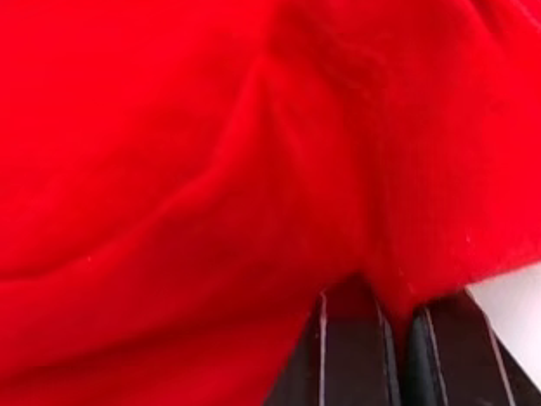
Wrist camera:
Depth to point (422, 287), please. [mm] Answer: 72 millimetres
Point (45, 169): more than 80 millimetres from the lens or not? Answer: yes
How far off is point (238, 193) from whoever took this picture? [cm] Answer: 9.7 centimetres
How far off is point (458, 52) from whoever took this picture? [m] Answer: 0.080 metres
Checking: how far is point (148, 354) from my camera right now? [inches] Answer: 4.0 inches
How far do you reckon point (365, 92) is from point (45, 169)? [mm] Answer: 57 millimetres
